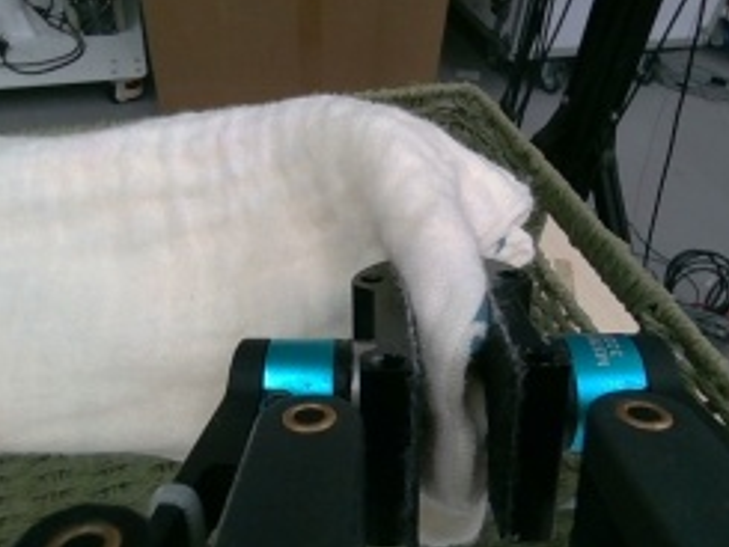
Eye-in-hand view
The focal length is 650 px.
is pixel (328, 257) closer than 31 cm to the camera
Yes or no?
Yes.
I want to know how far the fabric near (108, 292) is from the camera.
Approximately 14.6 cm.
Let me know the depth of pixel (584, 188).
Approximately 129.7 cm.
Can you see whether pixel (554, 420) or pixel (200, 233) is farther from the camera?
Pixel (200, 233).
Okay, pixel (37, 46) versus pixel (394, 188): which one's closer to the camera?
Pixel (394, 188).
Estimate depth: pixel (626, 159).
Approximately 182.0 cm.
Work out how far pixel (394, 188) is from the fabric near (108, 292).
Approximately 7.4 cm.
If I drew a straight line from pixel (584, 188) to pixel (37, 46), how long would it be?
Approximately 157.1 cm.
